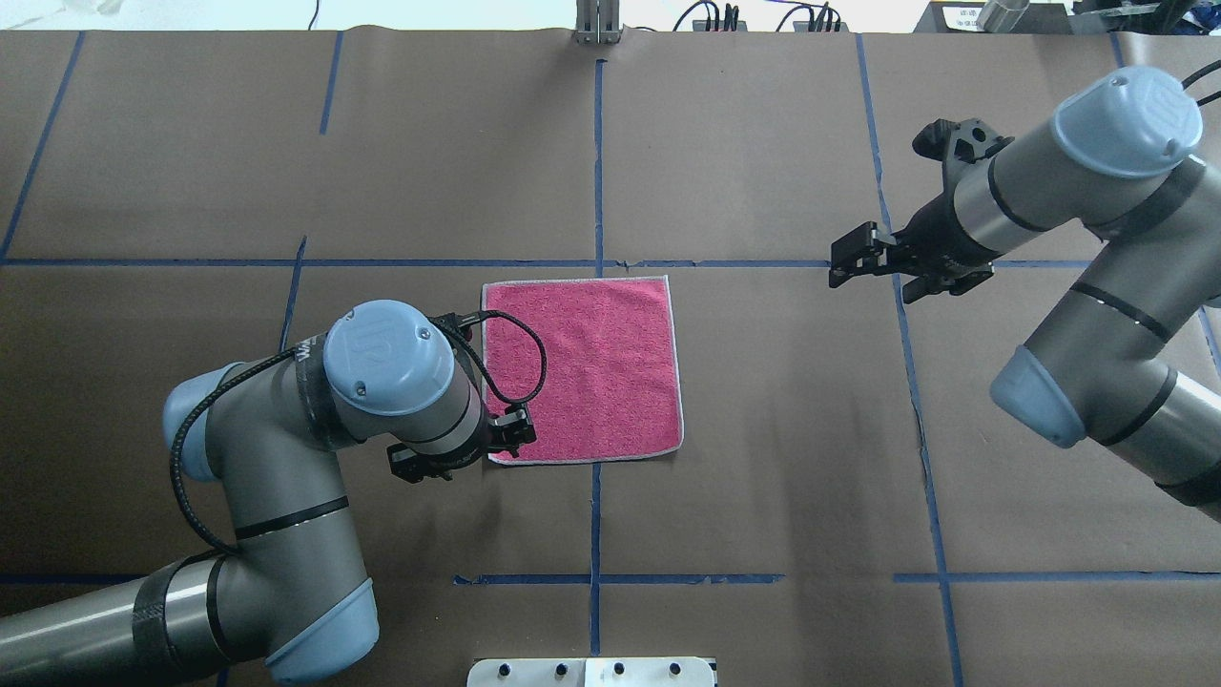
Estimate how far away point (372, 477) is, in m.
0.792
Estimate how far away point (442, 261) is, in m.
0.894
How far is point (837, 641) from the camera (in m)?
0.733
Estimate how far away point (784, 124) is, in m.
0.980
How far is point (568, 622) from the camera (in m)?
0.738
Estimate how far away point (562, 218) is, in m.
0.925
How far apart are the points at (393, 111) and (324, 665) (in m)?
0.789
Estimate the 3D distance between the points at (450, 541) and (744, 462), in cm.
35.8
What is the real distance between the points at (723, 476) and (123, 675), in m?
0.579
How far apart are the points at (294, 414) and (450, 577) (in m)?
0.381
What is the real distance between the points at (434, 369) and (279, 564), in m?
0.157
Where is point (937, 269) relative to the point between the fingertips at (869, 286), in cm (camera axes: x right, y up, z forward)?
1.3, 0.5, -12.7
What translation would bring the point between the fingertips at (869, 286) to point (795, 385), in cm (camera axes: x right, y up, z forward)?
-5.4, -11.6, 10.4
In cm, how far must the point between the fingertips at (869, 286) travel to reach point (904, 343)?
16.6
